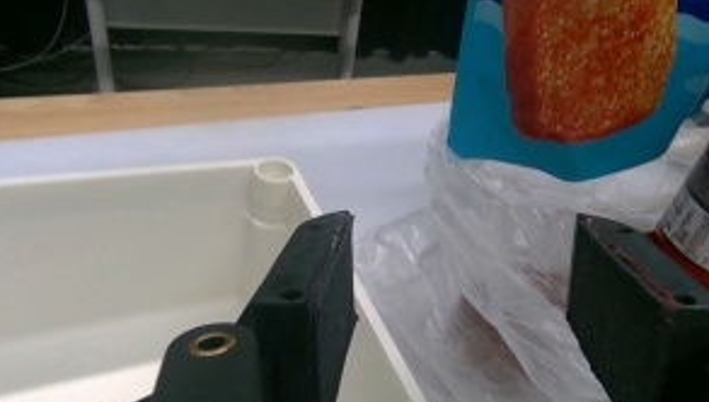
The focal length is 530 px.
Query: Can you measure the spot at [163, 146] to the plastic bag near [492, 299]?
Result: 27 cm
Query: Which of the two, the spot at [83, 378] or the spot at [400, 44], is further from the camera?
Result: The spot at [400, 44]
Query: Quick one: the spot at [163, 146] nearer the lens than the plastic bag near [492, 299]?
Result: No
